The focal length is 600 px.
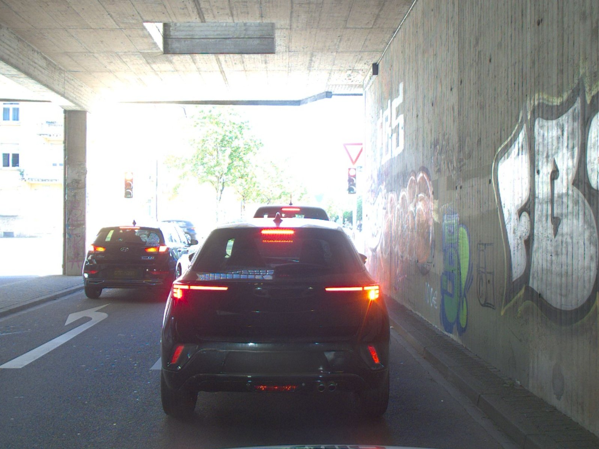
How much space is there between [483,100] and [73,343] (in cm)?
553

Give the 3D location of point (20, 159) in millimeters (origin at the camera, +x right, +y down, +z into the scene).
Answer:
(-23915, -5275, 52013)

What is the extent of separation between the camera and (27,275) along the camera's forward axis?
16270mm

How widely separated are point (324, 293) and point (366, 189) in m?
11.5

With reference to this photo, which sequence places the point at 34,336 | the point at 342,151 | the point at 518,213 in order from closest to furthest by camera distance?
the point at 518,213 → the point at 34,336 → the point at 342,151

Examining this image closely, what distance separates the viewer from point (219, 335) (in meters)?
4.26

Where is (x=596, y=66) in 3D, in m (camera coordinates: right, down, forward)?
(2.11, -1.07, 4.27)

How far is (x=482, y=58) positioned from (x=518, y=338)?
2984 millimetres

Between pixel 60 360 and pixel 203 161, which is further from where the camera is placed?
pixel 203 161

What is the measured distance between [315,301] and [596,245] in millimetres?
2035

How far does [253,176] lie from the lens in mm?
60168

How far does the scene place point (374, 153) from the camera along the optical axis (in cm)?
1432

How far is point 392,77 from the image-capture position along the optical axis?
12.0 m

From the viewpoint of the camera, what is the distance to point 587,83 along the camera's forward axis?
4.40 metres

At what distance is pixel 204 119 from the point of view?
54.2 meters

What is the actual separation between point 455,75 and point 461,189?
4.67ft

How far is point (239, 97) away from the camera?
16.9m

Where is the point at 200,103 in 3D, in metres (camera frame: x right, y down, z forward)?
(-2.86, -3.34, 17.56)

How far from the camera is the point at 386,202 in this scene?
41.4 ft

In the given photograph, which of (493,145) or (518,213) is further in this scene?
(493,145)

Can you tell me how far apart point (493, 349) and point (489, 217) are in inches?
52.0

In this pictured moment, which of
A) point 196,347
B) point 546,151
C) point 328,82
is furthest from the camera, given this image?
point 328,82

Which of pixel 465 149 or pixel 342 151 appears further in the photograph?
pixel 342 151
